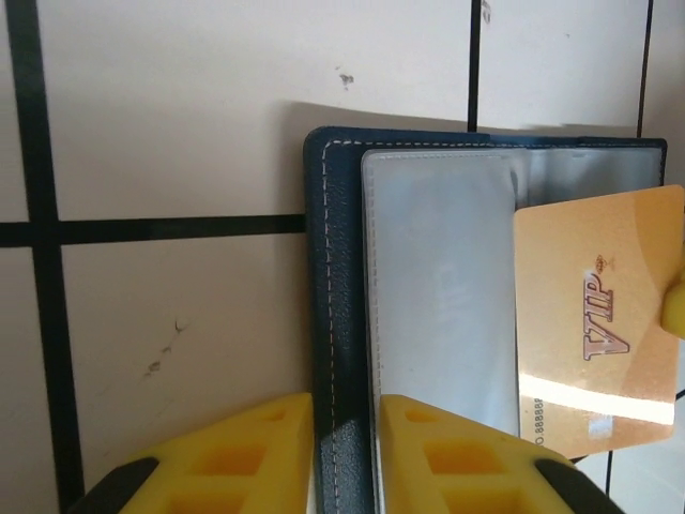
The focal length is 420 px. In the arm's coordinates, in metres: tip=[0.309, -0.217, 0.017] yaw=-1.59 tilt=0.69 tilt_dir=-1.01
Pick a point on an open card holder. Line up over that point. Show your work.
Open card holder: pixel (439, 278)
Spot straight below the gripper: (342, 411)
Error right in the image ≈ 0.025 m
Error up in the image ≈ 0.028 m
Image right, in the arm's axes = (cos(yaw), sin(yaw)) = (cos(-1.59), sin(-1.59)) = (-0.019, -1.000)
Image up, in the arm's axes = (-sin(yaw), cos(yaw)) = (1.000, -0.019)
Move = error right * image right + error up * image up = 0.025 * (-0.019, -1.000) + 0.028 * (1.000, -0.019) = (0.028, -0.026) m
Goal = tip + move = (0.309, -0.217) + (0.028, -0.026) = (0.337, -0.243) m
Distance to move = sqrt(0.028^2 + (-0.026)^2) = 0.038 m
Lined up before moving (within 0.02 m)? 0.038 >= 0.02, so no
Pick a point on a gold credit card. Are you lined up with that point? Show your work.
Gold credit card: pixel (594, 321)
Spot straight below the gripper: (342, 411)
Error right in the image ≈ 0.079 m
Error up in the image ≈ 0.013 m
Image right, in the arm's axes = (cos(yaw), sin(yaw)) = (cos(-1.59), sin(-1.59)) = (-0.019, -1.000)
Image up, in the arm's axes = (-sin(yaw), cos(yaw)) = (1.000, -0.019)
Move = error right * image right + error up * image up = 0.079 * (-0.019, -1.000) + 0.013 * (1.000, -0.019) = (0.011, -0.079) m
Goal = tip + move = (0.309, -0.217) + (0.011, -0.079) = (0.320, -0.296) m
Distance to move = sqrt(0.011^2 + (-0.079)^2) = 0.080 m
Lined up (within 0.02 m)? 0.080 >= 0.02, so no
